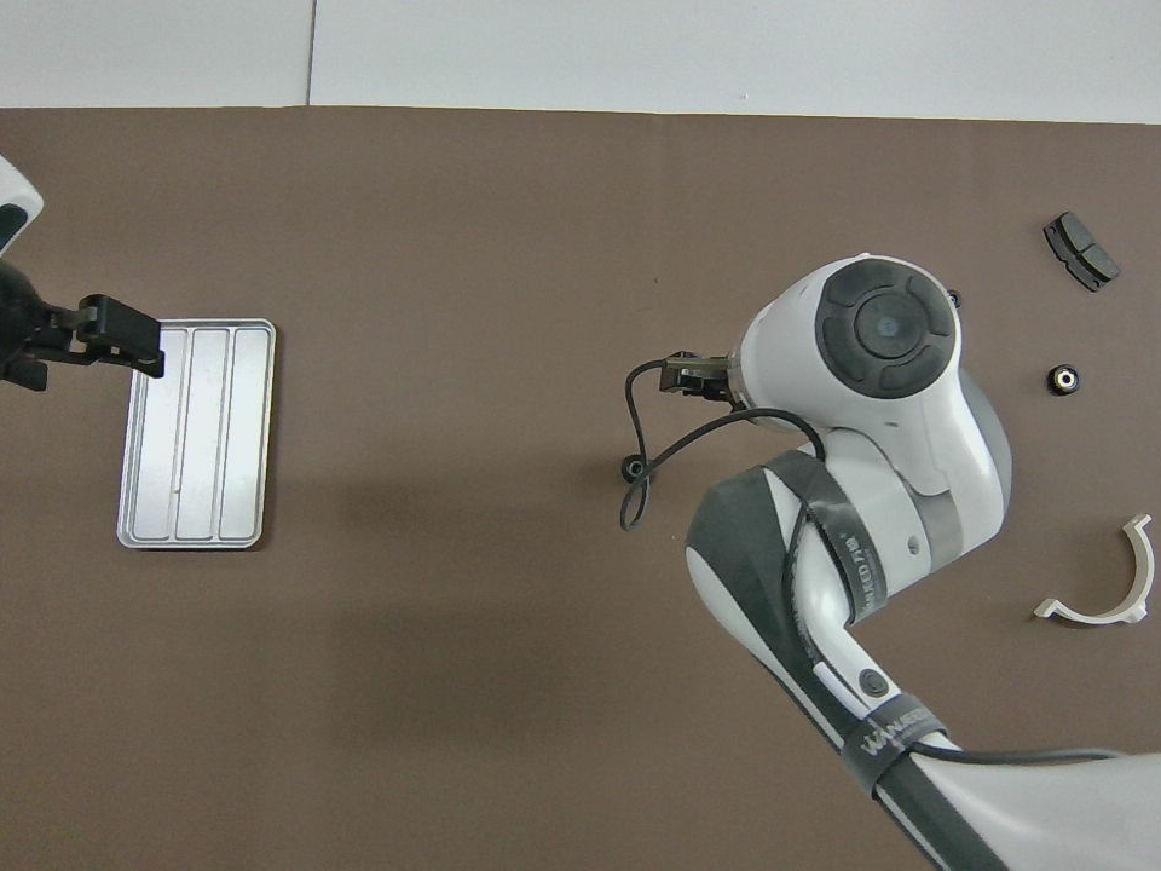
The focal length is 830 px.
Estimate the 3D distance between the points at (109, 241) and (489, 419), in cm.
46.0
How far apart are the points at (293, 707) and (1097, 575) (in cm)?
83.3
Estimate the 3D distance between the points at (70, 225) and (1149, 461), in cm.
119.5
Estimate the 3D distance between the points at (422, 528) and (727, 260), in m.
0.433
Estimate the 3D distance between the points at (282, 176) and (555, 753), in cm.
69.0
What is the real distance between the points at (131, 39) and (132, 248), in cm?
25.3
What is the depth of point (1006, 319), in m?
0.896
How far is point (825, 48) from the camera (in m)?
0.948
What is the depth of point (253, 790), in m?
0.816
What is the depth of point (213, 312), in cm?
89.0
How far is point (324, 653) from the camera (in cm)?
84.7
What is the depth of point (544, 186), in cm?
92.3
